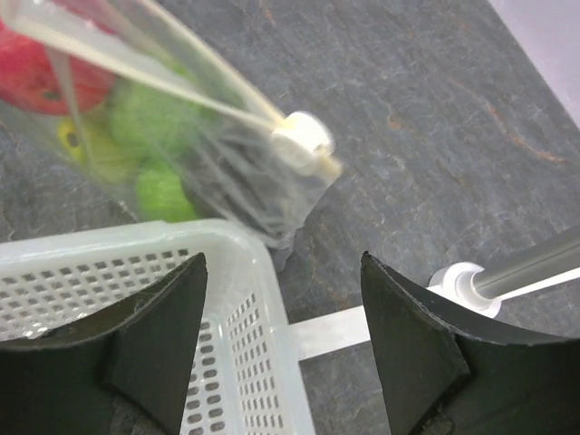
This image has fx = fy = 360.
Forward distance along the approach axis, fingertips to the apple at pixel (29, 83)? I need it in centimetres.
10.0 cm
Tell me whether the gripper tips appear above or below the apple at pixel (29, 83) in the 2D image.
below
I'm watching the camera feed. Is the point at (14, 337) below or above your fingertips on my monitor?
below
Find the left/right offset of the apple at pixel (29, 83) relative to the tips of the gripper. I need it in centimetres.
13.8 cm left
